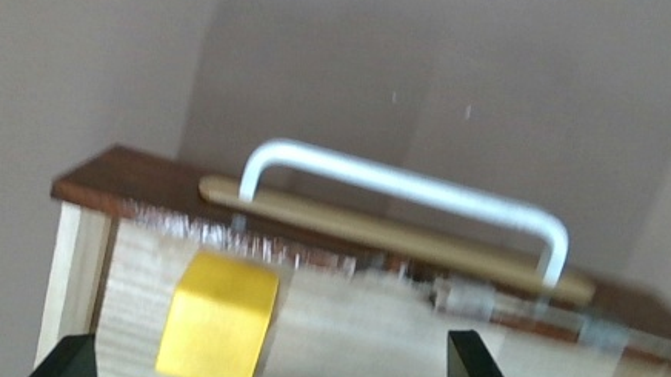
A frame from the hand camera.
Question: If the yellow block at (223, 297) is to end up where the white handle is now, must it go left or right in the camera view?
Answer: right

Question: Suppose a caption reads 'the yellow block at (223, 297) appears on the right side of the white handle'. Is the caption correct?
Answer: no

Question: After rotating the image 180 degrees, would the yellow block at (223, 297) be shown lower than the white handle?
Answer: no

